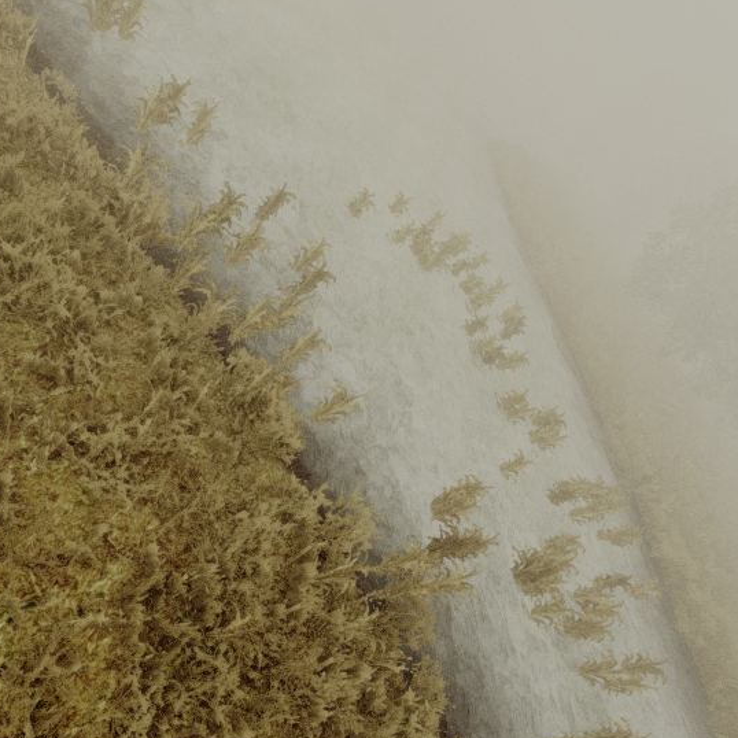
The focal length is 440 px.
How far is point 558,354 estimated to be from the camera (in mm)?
13960

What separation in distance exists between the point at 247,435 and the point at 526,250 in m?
15.6

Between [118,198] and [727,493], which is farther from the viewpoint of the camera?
[727,493]

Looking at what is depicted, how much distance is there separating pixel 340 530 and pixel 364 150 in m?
9.58

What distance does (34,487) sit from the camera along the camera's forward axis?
9.96ft

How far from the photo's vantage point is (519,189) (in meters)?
19.5

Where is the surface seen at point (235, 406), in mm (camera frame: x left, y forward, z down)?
(1357, 4401, 376)

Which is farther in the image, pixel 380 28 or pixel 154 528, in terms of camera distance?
pixel 380 28

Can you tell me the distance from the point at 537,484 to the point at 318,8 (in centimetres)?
1556

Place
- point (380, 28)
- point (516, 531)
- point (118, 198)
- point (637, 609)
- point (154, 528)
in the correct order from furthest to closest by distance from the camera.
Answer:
point (380, 28) > point (637, 609) > point (516, 531) > point (118, 198) > point (154, 528)

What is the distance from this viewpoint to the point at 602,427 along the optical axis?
43.7 feet

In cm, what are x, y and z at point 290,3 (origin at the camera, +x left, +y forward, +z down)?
(226, 1220, -1042)

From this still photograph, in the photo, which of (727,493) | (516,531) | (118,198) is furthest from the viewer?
(727,493)

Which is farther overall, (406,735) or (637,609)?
(637,609)

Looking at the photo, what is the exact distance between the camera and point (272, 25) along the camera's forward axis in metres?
10.5

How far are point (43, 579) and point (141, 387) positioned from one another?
1.61m

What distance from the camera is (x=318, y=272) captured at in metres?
5.74

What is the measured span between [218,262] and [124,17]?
364cm

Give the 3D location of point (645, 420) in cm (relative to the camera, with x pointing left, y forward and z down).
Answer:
(-941, 1534, 173)

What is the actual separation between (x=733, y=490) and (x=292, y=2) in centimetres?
2821
